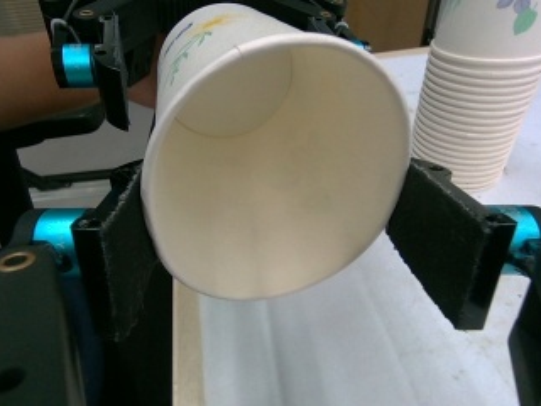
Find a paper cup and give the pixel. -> (278, 159)
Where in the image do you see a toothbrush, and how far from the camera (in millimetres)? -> No toothbrush in view, so I can't say.
